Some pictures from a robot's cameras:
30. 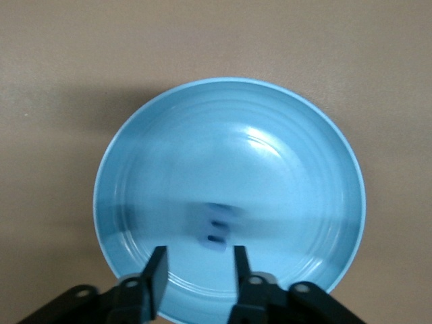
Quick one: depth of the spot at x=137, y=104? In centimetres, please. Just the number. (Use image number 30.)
19.7
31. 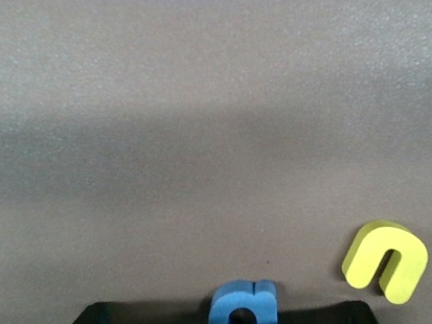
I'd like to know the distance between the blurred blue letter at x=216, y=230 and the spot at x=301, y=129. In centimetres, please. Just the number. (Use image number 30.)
10.0
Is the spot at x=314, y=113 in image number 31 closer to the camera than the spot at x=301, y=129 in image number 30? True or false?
True
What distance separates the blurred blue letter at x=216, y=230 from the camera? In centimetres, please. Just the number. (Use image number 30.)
20.5
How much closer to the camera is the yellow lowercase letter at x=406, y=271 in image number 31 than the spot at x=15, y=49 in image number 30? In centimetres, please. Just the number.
6.4
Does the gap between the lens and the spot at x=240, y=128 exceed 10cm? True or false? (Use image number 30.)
True
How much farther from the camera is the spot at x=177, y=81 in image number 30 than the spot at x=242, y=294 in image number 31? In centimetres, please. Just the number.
6.0
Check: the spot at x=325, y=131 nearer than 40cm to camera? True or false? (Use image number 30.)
True
